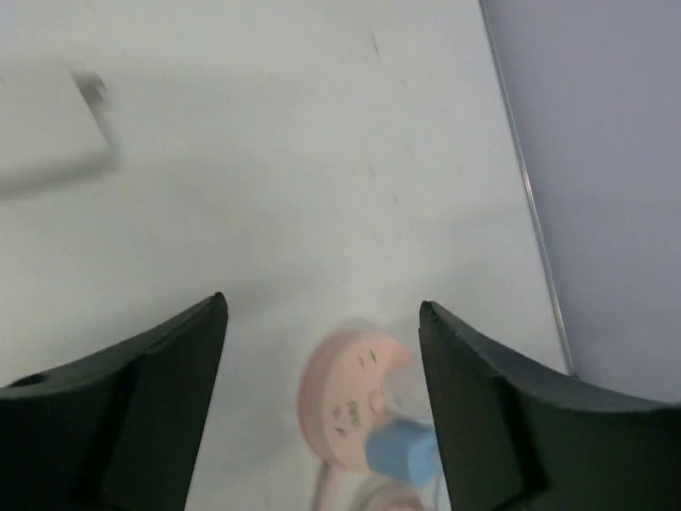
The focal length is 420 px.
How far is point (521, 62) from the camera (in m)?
0.618
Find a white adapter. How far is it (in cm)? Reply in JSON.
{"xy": [53, 138], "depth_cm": 20.4}
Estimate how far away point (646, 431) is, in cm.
4.4
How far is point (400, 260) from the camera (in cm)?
38.7
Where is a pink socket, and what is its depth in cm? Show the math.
Position in the image: (342, 407)
Endpoints: (321, 457), (372, 333)
Size in the image = √((372 − 321)² + (457 − 333)²) = 134 px
Real size ≈ 9.5 cm
Distance = focal length × real size ÷ size in the image = 420 × 9.5 ÷ 134 = 29.8 cm
